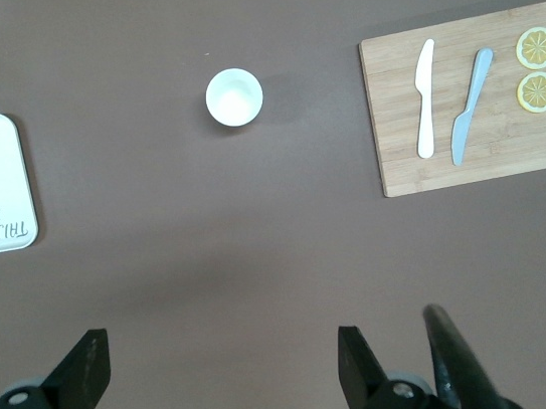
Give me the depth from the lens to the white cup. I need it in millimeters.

547

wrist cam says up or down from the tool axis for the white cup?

up

